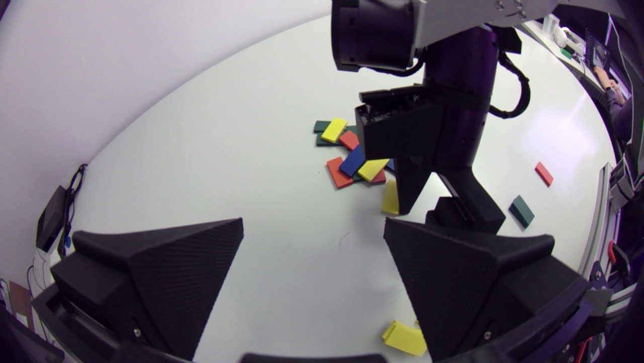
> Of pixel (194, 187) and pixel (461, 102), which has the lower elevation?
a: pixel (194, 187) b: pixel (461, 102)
a
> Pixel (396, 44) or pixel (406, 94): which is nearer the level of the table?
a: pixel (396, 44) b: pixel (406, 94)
b
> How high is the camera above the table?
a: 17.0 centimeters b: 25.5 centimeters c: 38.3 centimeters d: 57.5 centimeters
b
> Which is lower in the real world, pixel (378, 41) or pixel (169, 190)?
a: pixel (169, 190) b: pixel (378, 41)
a
